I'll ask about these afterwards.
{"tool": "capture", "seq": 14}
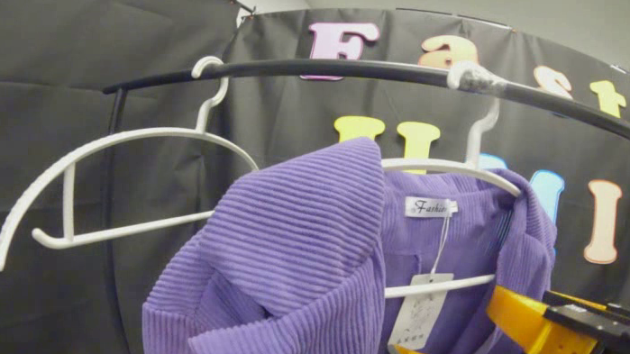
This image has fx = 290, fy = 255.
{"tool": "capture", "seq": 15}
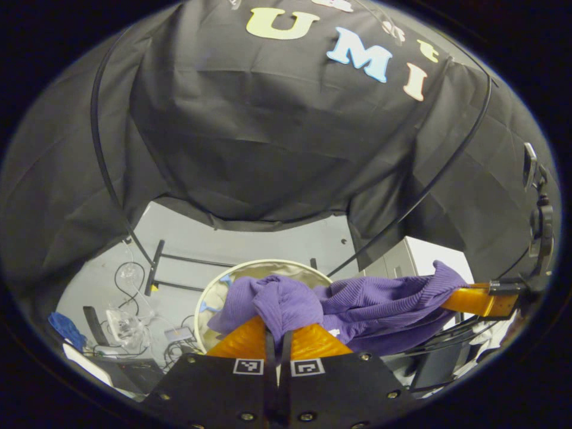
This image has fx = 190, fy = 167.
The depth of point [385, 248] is 113.0 cm.
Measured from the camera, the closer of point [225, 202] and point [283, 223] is point [225, 202].
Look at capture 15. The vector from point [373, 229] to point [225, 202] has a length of 99.8 cm.
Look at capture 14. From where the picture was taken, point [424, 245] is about 21.0 cm away.
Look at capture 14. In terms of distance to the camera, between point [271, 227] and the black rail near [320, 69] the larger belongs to the black rail near [320, 69].
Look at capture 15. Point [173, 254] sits 87.2 cm from the camera.
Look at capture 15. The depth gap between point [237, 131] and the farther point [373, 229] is 49.0 cm.
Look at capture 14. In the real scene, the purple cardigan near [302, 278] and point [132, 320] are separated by 111.1 cm, point to point.
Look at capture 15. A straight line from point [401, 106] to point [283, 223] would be 107.1 cm long.
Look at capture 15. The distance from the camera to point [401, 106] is 71.7 cm.
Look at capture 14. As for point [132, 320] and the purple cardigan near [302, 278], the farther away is point [132, 320].
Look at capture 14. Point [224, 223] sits 12.0 cm from the camera.
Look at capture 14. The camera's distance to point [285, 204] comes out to 12.5 cm.
